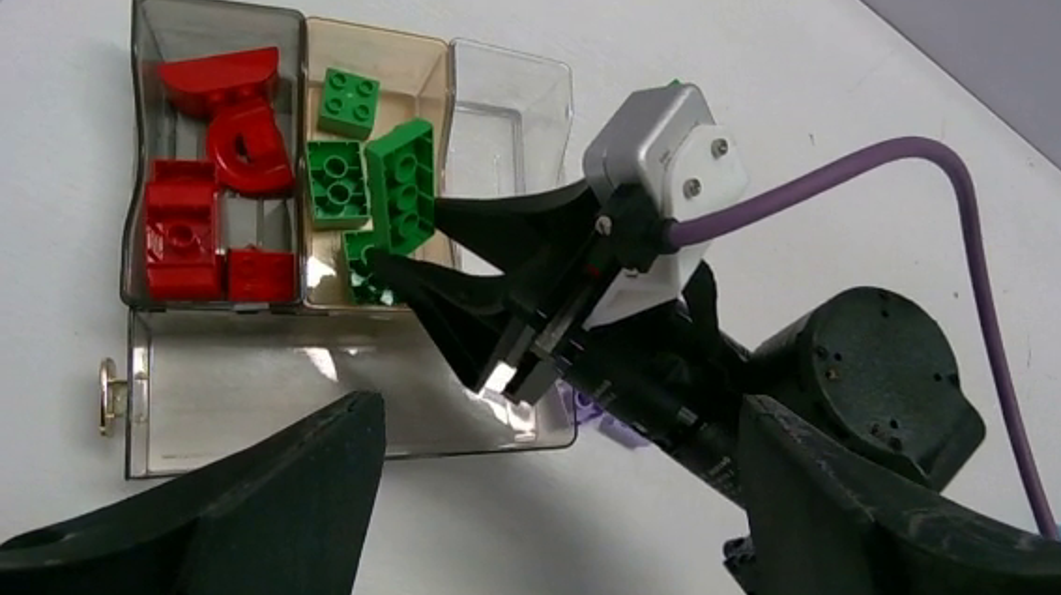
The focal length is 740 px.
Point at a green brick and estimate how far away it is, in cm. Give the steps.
Pixel: (401, 165)
Edges: (371, 191), (434, 184)
Size in pixels = √((434 - 371)² + (191 - 184)²) = 63 px
Physical size ≈ 2.9 cm
Depth = focal length · physical size / size in pixels = 740 · 2.9 / 63 = 34.1 cm
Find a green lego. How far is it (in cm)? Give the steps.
Pixel: (347, 96)
Edges: (341, 136), (354, 75)
Size in pixels = √((354 - 341)² + (136 - 75)²) = 62 px
Physical size ≈ 3.7 cm
Depth = focal length · physical size / size in pixels = 740 · 3.7 / 62 = 44.2 cm
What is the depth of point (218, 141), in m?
0.407
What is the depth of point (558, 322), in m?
0.266
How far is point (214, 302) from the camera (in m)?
0.378
